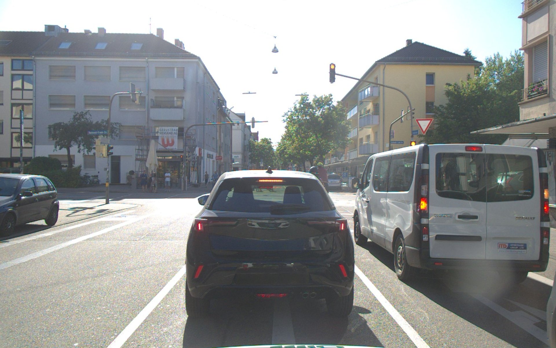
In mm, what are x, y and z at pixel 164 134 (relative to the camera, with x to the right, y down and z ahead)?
(-11146, -3330, 44282)

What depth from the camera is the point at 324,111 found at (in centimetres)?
5732

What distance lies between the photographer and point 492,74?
160 ft

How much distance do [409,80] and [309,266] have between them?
45.5 m

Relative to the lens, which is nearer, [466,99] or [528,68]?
[528,68]

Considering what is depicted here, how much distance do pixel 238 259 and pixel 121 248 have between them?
228 inches

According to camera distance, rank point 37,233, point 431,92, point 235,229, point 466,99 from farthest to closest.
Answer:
point 431,92, point 466,99, point 37,233, point 235,229

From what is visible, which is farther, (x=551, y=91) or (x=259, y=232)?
(x=551, y=91)

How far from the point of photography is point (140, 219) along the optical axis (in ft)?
50.4

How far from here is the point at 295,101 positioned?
190 feet

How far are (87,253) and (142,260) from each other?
4.69 feet

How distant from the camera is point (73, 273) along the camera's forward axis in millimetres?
7245

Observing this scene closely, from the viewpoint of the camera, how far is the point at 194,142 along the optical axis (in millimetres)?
46739

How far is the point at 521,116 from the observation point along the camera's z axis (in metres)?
15.6

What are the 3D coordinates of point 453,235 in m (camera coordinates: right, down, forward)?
(2.26, 0.81, 6.20)

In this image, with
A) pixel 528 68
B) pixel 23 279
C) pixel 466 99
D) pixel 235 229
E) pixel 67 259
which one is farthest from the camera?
pixel 466 99

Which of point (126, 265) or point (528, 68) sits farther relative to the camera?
point (528, 68)

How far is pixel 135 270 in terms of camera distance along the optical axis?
24.0ft

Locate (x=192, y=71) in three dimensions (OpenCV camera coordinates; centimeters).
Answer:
(-900, -953, 4678)

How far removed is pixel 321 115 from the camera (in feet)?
189

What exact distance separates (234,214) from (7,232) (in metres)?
9.16

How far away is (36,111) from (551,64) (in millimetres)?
45930

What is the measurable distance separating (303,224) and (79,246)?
23.0 ft
